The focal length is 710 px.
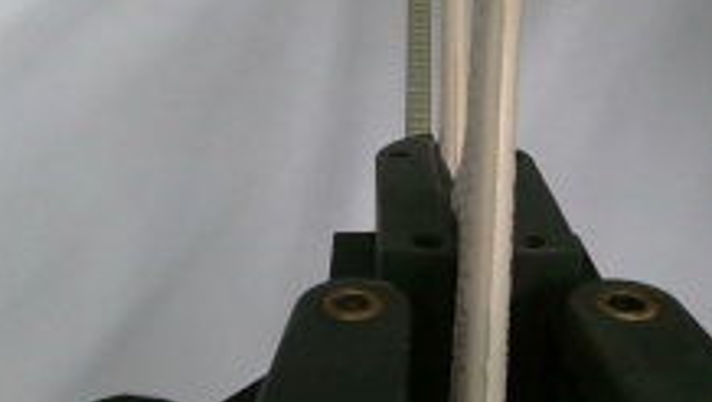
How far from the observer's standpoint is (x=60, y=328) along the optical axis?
0.16m

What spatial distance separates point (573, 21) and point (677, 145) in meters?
0.06

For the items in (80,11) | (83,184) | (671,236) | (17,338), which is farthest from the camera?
(671,236)

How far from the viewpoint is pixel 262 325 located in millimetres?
174

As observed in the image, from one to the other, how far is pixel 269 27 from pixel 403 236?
0.465 feet

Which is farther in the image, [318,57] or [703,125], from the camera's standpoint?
[703,125]

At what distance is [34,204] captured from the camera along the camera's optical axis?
0.569 feet

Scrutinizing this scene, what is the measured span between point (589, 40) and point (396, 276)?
19.7cm

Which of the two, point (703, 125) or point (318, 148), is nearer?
point (318, 148)

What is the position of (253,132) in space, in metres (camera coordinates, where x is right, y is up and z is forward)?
(-0.028, 0.019, 0.199)

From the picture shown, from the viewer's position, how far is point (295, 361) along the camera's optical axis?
7.0cm

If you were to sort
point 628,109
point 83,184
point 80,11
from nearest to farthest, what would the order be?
point 83,184
point 80,11
point 628,109

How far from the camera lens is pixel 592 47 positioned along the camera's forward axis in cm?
25.2

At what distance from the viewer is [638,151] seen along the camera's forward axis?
0.773 ft

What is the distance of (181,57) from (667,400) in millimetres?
171

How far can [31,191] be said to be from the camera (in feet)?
0.57

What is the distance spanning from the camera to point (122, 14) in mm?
204

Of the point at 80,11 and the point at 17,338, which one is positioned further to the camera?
the point at 80,11

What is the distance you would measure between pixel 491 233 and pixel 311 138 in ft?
0.42

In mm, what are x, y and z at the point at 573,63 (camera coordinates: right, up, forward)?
(77, 48, 246)

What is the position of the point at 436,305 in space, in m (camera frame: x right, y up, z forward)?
(0.010, -0.013, 0.087)

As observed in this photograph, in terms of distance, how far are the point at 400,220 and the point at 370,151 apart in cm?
11.3

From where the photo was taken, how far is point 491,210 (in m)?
0.08
